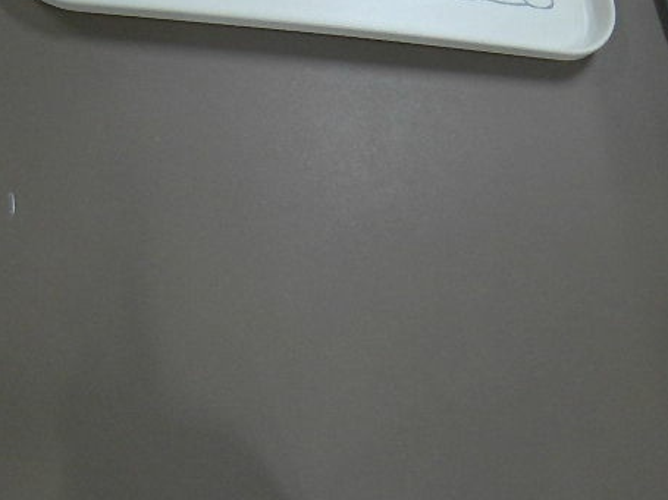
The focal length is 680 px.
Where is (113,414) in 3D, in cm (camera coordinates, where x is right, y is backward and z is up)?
(-8.6, -26.2, -6.4)

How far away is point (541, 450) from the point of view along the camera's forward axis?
11.78 inches

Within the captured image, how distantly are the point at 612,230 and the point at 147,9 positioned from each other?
246mm

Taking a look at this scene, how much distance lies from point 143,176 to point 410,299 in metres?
0.129

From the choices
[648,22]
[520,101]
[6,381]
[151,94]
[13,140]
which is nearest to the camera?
[6,381]

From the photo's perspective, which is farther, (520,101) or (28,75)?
(520,101)

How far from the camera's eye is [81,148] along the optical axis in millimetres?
292

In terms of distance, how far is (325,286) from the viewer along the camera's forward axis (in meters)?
0.299

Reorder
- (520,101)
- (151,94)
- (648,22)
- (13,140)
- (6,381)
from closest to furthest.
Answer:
(6,381) < (13,140) < (151,94) < (520,101) < (648,22)

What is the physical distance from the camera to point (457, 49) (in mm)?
357

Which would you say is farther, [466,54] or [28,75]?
[466,54]

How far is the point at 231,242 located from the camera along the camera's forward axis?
295mm

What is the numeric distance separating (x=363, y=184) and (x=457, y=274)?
0.199 ft

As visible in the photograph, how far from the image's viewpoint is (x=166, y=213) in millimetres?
292

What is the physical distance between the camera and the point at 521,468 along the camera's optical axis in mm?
294

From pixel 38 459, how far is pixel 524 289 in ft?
0.725

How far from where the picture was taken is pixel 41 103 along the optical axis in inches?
11.59

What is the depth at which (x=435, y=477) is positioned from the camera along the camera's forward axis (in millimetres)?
284

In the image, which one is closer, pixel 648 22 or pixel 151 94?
pixel 151 94

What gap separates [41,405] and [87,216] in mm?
79

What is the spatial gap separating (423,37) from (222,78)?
102mm

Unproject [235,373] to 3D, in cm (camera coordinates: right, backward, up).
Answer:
(-4.0, -27.8, -5.1)

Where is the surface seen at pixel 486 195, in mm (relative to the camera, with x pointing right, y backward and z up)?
(74, -333, 26)
